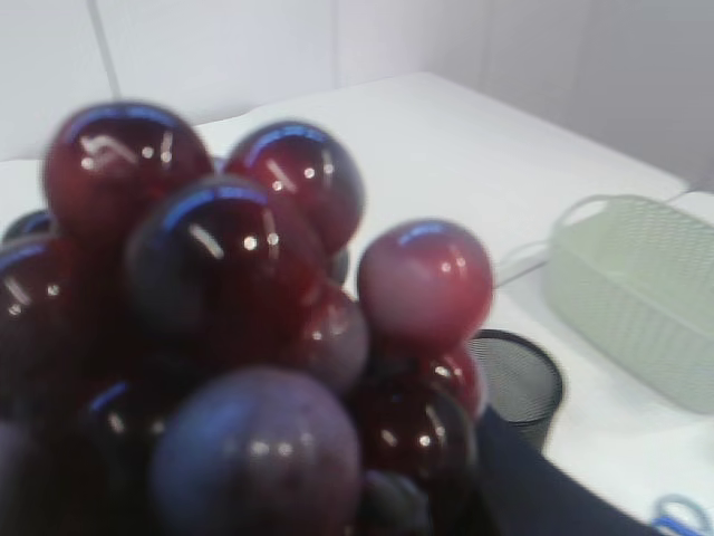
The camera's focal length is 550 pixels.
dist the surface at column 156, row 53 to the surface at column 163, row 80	0.04 meters
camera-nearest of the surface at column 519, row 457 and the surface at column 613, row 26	the surface at column 519, row 457
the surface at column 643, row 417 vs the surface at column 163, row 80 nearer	the surface at column 643, row 417
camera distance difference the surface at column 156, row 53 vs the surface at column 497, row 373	0.41 meters
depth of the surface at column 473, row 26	1.06 meters
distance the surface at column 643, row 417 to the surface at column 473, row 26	0.84 meters
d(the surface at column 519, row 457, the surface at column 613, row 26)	1.18 meters
